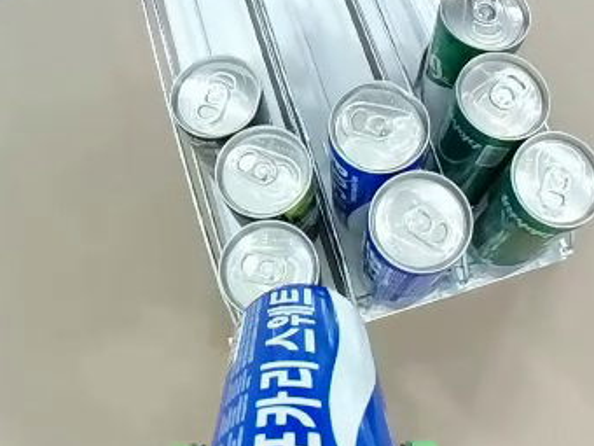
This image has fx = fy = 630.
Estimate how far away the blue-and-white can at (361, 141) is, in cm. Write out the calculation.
Physical size ≈ 4.5 cm
Edge pixels: (332, 113), (395, 173)
Size in pixels = √((395 − 332)² + (173 − 113)²) = 87 px
Depth = focal length × physical size ÷ size in pixels = 630 × 4.5 ÷ 87 = 32.6 cm
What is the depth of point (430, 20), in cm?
46.8
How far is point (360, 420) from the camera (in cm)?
13.8
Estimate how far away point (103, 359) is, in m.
0.44
